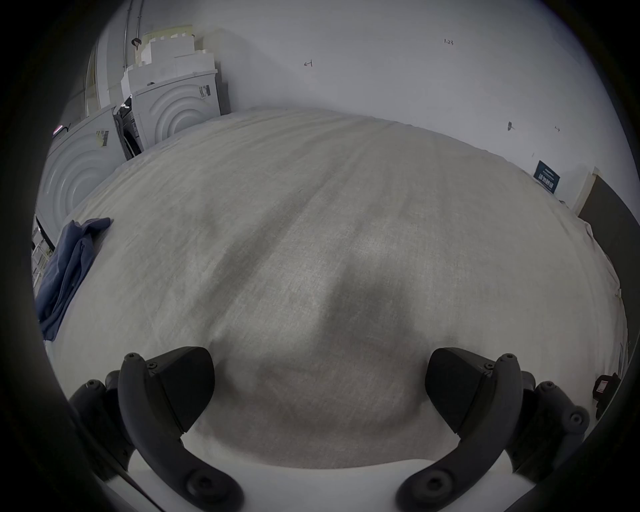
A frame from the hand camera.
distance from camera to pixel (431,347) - 8.1 cm
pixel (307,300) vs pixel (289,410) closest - Pixel (289,410)
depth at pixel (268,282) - 10.6 cm
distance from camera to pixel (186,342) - 8.0 cm
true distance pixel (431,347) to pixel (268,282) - 9.8 cm
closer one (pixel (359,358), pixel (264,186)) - Pixel (359,358)
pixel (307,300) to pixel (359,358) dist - 4.0 cm
